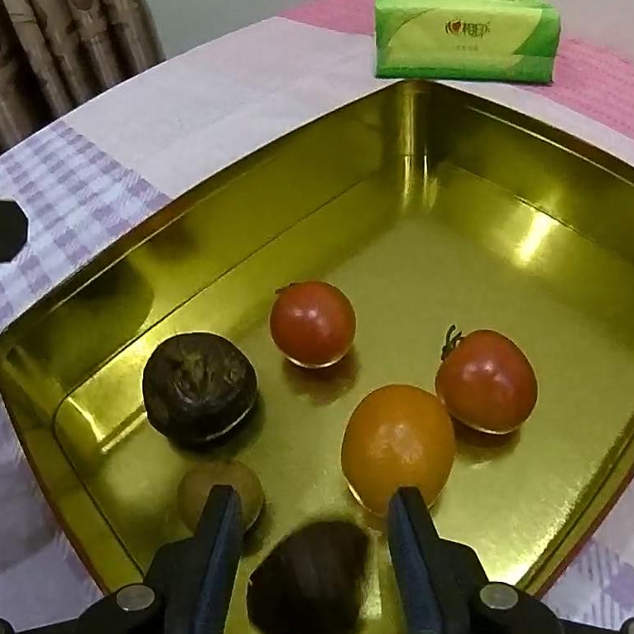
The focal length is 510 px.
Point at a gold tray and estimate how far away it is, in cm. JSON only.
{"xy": [432, 201], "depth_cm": 23.3}
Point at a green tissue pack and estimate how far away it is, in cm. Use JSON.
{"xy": [446, 29], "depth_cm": 28.2}
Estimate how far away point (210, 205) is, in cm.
19.5
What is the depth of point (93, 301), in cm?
18.0
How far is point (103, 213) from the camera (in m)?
0.268
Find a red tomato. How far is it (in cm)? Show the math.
Pixel: (313, 320)
Endpoints: (312, 281), (312, 367)
Apparent size = 367 − 281 = 86 px
Actual size ≈ 3.0 cm
Distance = focal length × actual size ÷ apparent size = 510 × 3.0 ÷ 86 = 17.8 cm
